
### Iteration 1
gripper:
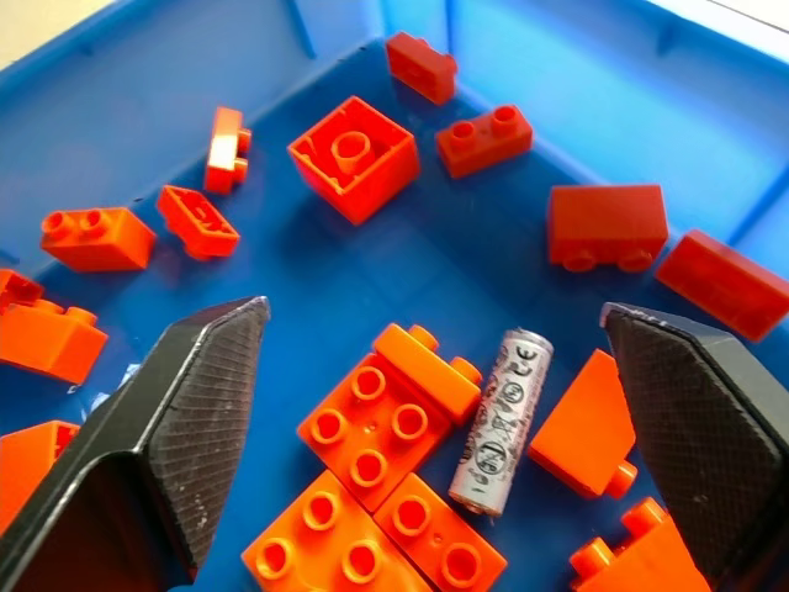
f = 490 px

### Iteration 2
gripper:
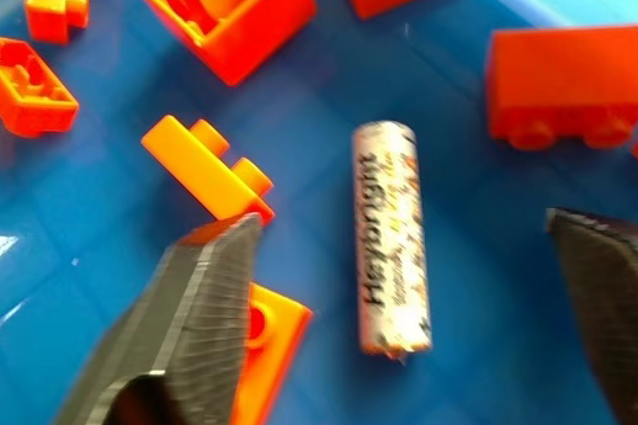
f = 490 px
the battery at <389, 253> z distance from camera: 9.8 cm.

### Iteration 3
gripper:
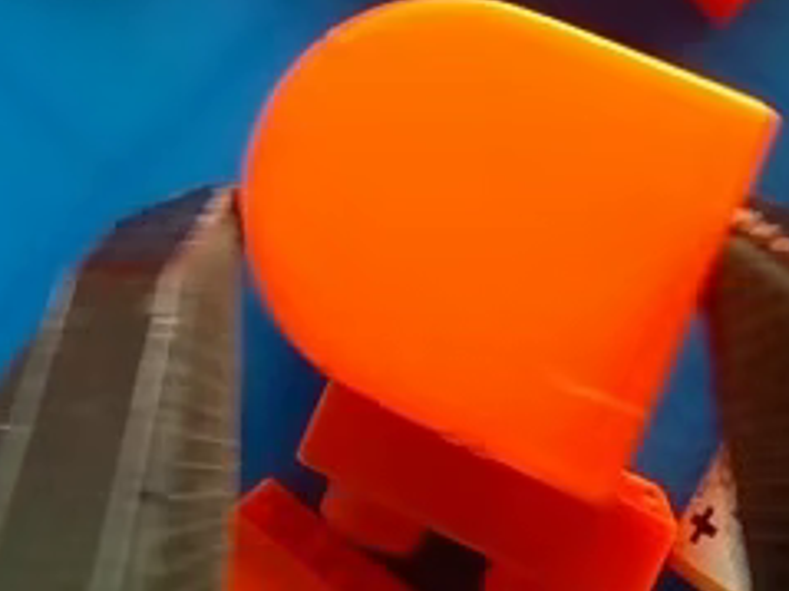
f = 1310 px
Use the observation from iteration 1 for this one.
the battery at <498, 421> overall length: 4.8 cm.
